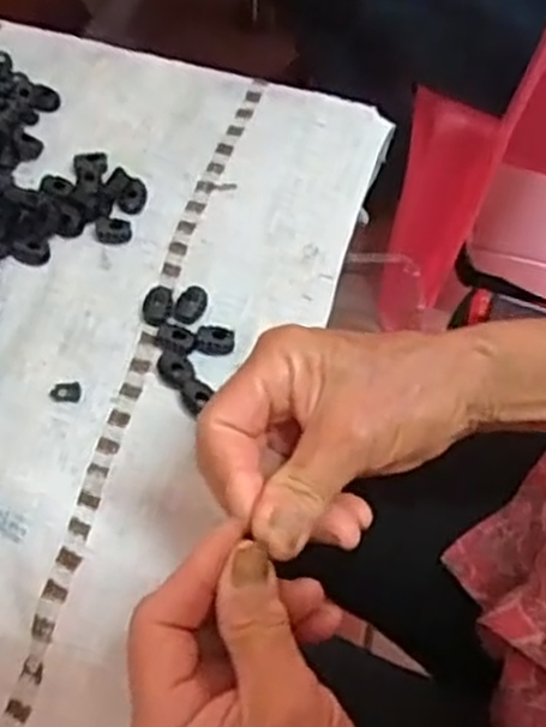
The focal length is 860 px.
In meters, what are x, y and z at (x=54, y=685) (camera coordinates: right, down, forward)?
(-0.096, 0.140, 0.387)

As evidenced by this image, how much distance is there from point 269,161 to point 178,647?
35.8cm

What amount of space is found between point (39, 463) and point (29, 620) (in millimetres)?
77

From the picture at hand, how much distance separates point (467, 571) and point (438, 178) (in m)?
0.491

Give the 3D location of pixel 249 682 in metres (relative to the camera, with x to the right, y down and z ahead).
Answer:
(-0.008, 0.106, 0.298)

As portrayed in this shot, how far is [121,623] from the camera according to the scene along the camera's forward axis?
0.405 meters

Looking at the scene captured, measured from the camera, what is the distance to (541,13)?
0.786 metres

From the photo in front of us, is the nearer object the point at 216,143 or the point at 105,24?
the point at 216,143

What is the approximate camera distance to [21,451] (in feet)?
1.459

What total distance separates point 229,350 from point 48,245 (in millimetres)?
131

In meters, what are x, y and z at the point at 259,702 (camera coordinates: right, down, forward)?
(-0.005, 0.110, 0.290)

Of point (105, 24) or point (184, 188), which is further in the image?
point (105, 24)

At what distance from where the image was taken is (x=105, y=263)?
0.504 metres

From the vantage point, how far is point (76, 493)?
43.7cm

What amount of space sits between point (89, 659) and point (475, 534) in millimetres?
220

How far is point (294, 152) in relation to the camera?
1.894 feet

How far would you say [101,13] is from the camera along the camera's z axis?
33.83 inches

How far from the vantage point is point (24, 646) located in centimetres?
39.9

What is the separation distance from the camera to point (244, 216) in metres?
0.545

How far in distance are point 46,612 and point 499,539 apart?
0.246m
